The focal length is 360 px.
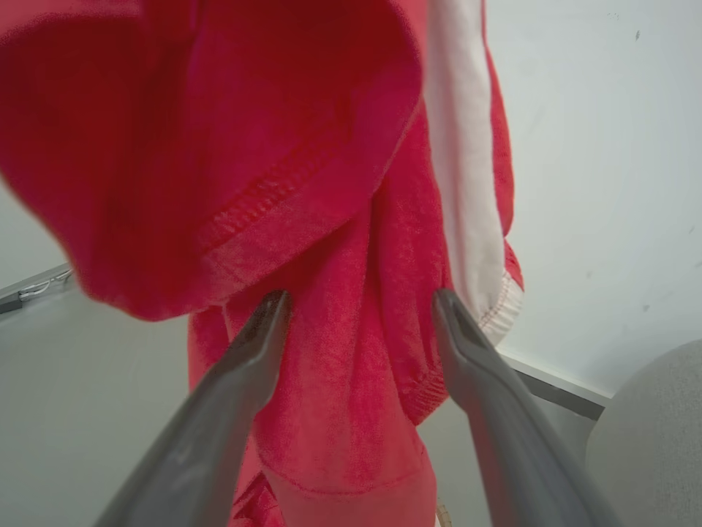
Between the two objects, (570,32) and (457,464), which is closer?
(570,32)

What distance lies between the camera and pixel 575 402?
60.5 centimetres

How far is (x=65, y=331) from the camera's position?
2.546 ft

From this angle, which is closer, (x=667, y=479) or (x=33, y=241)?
(x=667, y=479)

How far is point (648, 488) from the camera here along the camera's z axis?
280 millimetres

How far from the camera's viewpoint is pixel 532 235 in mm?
552

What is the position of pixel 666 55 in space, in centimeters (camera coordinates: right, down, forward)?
(36.8, -24.6, 39.3)

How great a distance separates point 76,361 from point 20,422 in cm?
14.3

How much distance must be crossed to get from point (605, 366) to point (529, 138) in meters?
0.399

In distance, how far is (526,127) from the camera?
19.89 inches

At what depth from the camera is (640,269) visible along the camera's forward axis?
48.4cm

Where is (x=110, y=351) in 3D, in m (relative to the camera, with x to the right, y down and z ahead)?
(-0.496, 0.182, 0.732)

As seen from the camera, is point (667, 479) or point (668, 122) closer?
point (667, 479)

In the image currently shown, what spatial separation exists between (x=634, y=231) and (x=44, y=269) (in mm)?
1187

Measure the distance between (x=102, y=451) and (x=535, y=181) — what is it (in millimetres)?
794

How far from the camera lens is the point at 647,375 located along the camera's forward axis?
15.22 inches

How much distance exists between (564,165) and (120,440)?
810 millimetres

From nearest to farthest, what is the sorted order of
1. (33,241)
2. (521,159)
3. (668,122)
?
(668,122) < (521,159) < (33,241)

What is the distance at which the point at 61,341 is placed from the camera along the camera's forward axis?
0.749 metres

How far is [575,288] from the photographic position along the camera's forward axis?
543 mm

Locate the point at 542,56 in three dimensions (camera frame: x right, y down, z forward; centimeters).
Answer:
(25.2, -27.3, 46.4)

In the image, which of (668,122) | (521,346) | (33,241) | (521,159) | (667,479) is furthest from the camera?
(33,241)

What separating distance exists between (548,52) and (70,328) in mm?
1025
